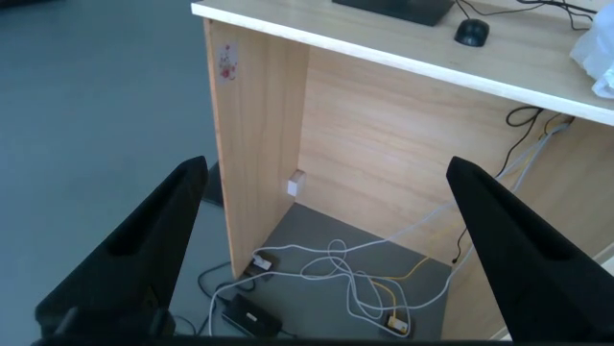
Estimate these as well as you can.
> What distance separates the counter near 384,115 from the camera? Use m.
Approximately 1.048 meters
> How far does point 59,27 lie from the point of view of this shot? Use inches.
Approximately 100.1 inches
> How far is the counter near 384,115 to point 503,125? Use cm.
Approximately 34.5 centimeters
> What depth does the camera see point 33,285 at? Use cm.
Approximately 111.8 centimeters
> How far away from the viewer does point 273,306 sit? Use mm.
Approximately 1162 millimeters
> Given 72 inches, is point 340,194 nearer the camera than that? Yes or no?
Yes
